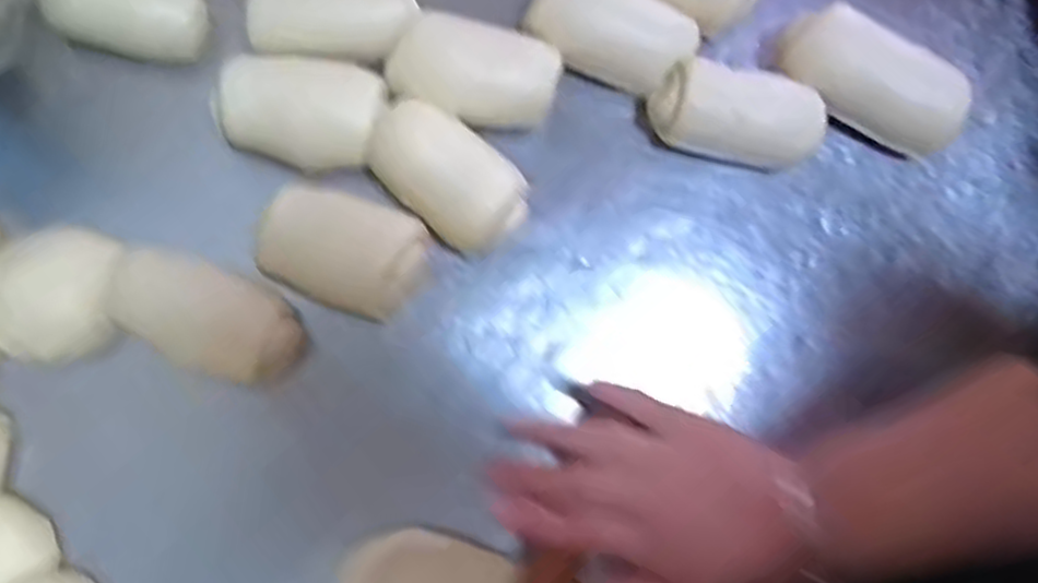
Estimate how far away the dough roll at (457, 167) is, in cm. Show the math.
Endpoints: (380, 114), (510, 232)
Actual size: about 9.9 cm
Size in pixels = sqrt((510 - 380)^2 + (232 - 114)^2) = 176 px
Focal length: about 790 px
Depth = focal length * actual size / size in pixels = 790 * 9.9 / 176 = 44.4 cm
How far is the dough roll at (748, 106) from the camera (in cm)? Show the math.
Endpoints: (647, 97), (824, 136)
Actual size: about 10.5 cm
Size in pixels = sqrt((824 - 647)^2 + (136 - 97)^2) = 181 px
Depth = focal length * actual size / size in pixels = 790 * 10.5 / 181 = 45.8 cm
